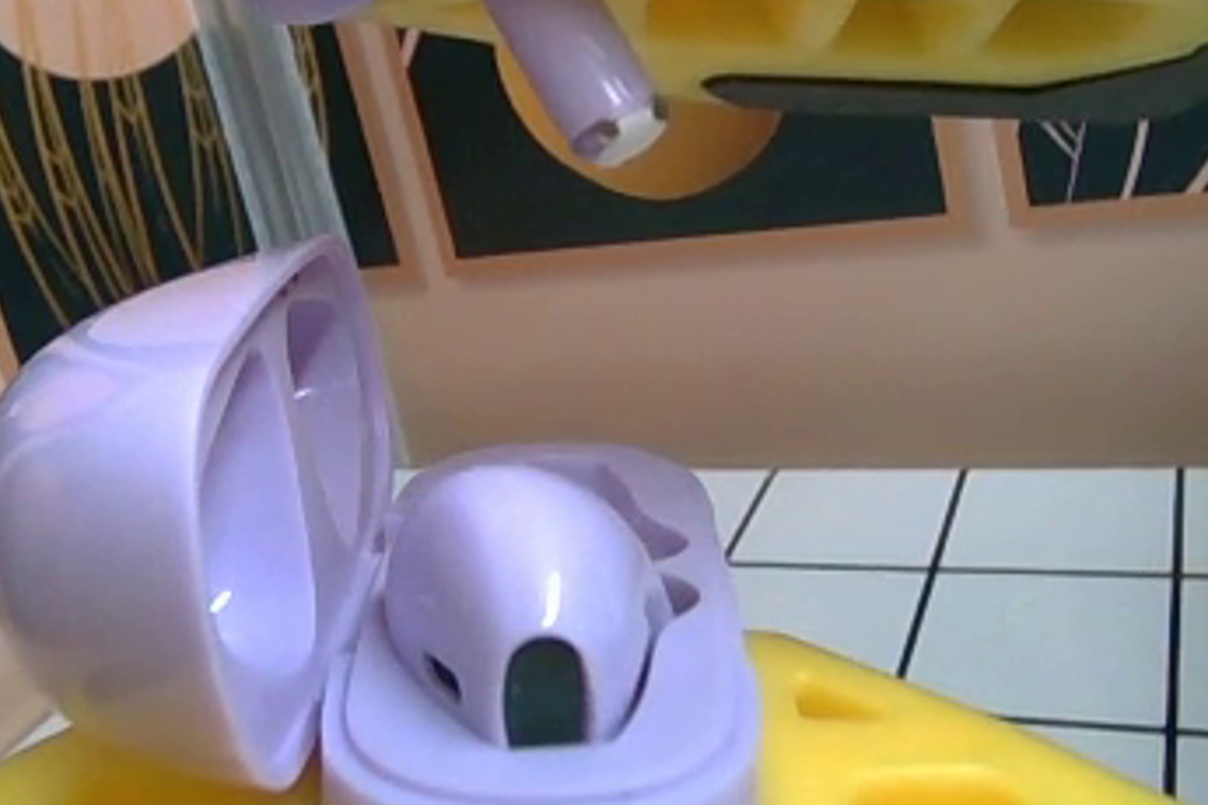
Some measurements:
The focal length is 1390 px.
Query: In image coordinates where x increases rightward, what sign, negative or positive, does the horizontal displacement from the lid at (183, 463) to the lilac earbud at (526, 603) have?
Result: positive
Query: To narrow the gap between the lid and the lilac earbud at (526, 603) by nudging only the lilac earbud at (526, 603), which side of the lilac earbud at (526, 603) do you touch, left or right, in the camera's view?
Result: right
